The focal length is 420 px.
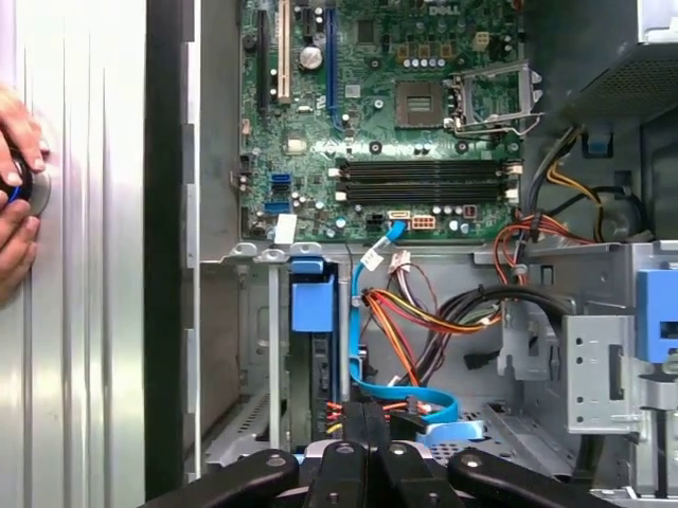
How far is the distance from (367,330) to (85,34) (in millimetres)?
392

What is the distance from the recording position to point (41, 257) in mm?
399

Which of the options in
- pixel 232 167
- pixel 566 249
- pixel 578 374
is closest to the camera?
pixel 578 374

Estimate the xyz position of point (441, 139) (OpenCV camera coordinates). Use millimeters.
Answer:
(89, -105, 364)

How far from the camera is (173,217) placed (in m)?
0.215

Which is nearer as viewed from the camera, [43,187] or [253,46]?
[253,46]

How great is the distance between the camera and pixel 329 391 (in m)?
0.233

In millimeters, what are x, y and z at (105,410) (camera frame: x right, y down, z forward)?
(-223, 144, 396)

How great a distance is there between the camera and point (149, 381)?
0.214 meters

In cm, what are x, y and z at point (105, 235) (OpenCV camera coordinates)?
(-22.4, -2.3, 39.9)

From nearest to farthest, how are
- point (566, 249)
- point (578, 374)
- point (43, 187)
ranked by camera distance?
point (578, 374) → point (566, 249) → point (43, 187)

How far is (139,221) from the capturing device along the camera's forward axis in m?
0.397

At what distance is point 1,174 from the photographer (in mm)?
358

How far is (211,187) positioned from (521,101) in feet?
0.850

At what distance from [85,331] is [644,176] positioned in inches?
20.89

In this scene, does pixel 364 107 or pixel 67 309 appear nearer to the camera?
pixel 364 107

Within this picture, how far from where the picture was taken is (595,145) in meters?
0.366

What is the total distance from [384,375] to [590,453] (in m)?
0.178

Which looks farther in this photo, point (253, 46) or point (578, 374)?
point (253, 46)

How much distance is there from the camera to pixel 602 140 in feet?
1.198

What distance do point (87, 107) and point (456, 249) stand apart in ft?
1.228

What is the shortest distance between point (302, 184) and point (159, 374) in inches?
8.20

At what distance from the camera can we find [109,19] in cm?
40.0
